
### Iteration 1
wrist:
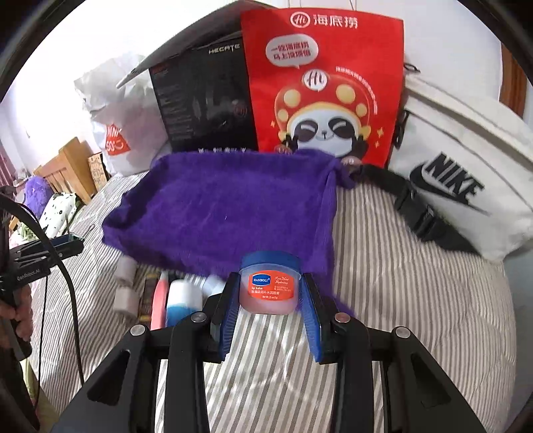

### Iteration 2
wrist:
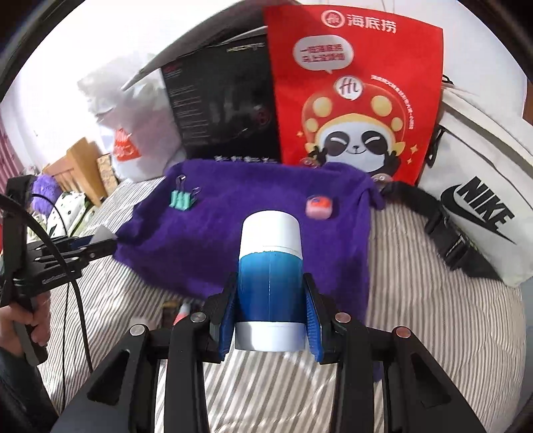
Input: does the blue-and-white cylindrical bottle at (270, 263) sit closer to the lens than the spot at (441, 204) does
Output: Yes.
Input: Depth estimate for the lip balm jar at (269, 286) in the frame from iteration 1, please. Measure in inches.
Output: Approximately 4.2 inches.
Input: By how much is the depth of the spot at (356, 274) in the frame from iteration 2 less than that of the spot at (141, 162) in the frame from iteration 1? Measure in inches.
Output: 8.4 inches.
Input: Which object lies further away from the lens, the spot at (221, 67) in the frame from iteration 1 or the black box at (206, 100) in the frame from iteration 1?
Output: The black box at (206, 100) in the frame from iteration 1.
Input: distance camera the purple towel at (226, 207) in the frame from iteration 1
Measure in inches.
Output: Approximately 11.4 inches.
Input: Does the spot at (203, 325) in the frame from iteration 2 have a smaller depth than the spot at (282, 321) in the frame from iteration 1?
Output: Yes.
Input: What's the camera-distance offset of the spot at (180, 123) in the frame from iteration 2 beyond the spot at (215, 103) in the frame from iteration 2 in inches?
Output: Approximately 1.7 inches.
